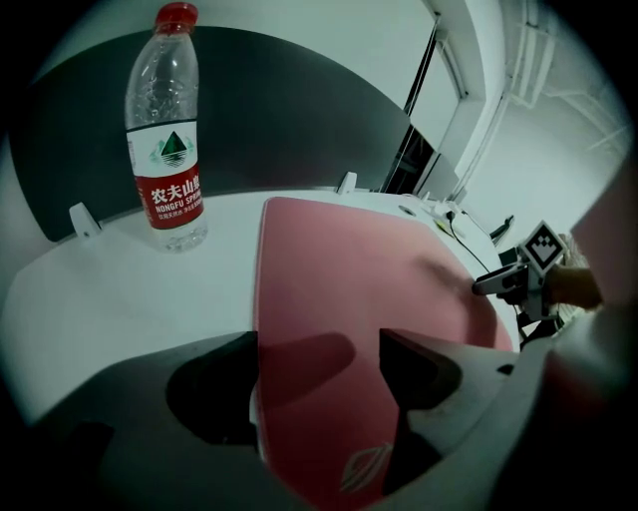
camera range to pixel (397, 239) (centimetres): 27.0
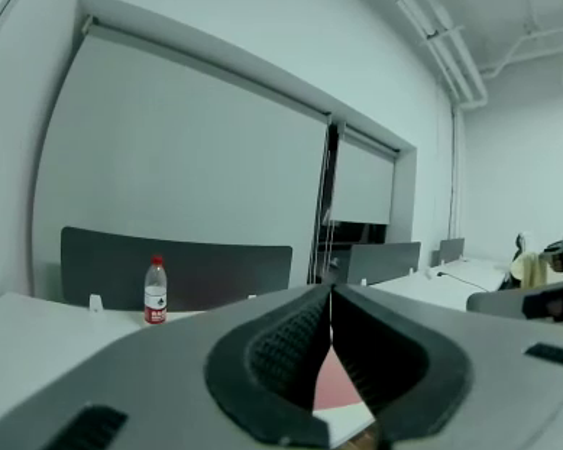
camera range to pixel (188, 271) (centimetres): 75.4
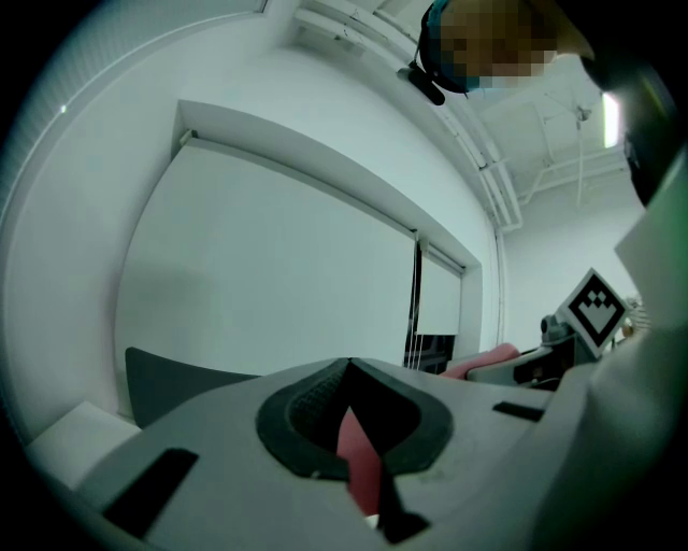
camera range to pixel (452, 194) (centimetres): 109.4
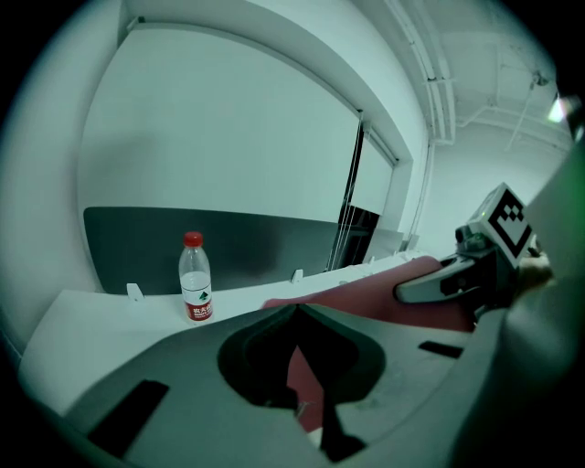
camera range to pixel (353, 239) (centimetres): 141.3
